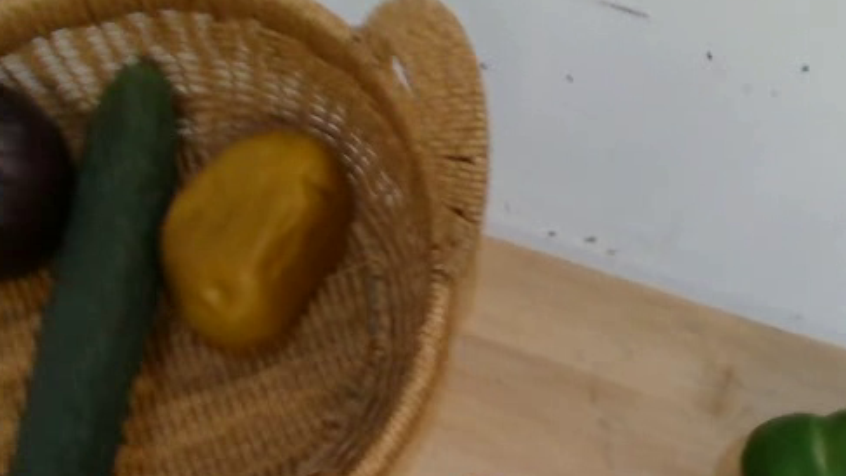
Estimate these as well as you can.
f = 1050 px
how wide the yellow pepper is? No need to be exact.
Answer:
0.07 m.
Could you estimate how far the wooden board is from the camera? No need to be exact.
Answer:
0.43 m.
